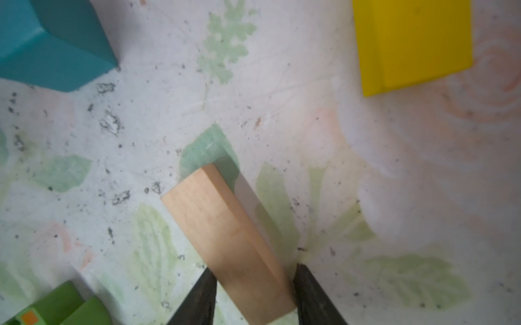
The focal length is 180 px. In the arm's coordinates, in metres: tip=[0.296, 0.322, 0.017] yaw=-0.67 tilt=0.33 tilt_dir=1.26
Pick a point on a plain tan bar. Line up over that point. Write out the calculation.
Plain tan bar: pixel (225, 239)
Spot straight below the gripper: (253, 276)
Offset right in the picture ≈ -0.011 m
Offset up in the picture ≈ 0.025 m
Picture right, in the arm's axes = (cos(yaw), sin(yaw)) = (cos(-0.67), sin(-0.67)) = (0.784, -0.621)
Picture up, in the arm's axes = (-sin(yaw), cos(yaw)) = (0.621, 0.784)
Move = offset right × picture right + offset up × picture up = -0.011 × (0.784, -0.621) + 0.025 × (0.621, 0.784) = (0.007, 0.026) m
Target = tip + move = (0.296, 0.322) + (0.007, 0.026) = (0.303, 0.348) m
Length of the move = √(0.007² + 0.026²) = 0.027 m
Lined up to begin with (within 0.02 m)? 0.027 ≥ 0.02, so no
